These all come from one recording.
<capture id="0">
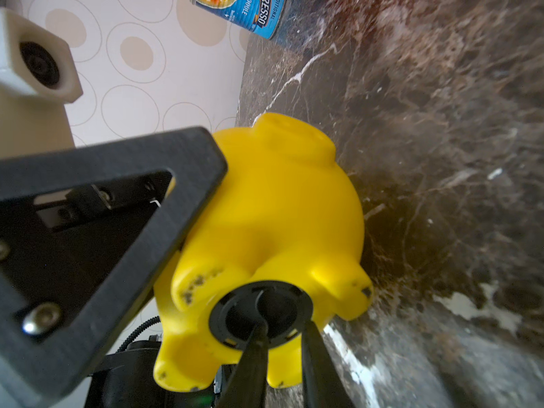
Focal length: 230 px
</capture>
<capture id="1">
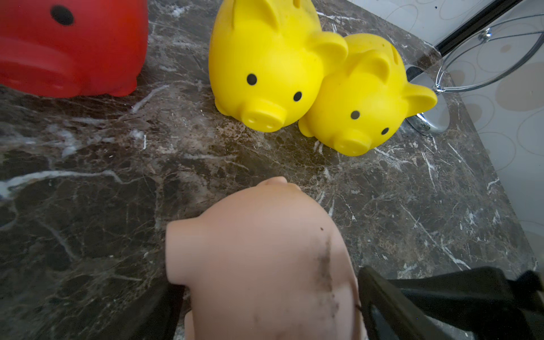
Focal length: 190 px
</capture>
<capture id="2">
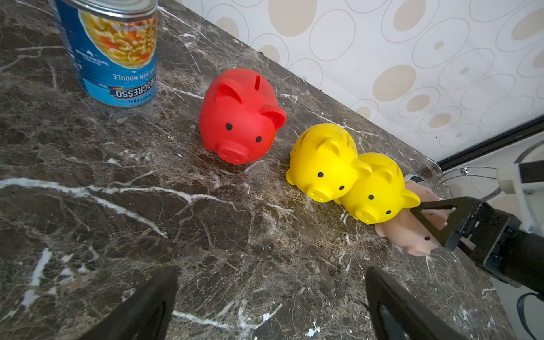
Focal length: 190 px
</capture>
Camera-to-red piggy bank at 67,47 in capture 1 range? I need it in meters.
0.097 meters.
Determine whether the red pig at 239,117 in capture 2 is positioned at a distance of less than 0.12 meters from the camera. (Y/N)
N.
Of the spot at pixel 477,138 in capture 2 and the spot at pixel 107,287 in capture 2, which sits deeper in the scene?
The spot at pixel 477,138 in capture 2.
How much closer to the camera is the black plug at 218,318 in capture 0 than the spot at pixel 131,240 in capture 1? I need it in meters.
0.054 meters.
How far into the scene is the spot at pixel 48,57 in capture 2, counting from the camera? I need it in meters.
0.229 meters.
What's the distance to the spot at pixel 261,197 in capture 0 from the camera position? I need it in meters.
0.076 meters.
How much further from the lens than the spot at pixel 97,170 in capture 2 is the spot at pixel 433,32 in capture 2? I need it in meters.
0.228 meters.
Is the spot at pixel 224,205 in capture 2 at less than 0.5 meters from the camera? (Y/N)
Y.
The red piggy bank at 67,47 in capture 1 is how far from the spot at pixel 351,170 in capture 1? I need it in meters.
0.270 meters.
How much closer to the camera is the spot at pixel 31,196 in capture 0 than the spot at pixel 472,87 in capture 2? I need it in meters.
0.453 meters.
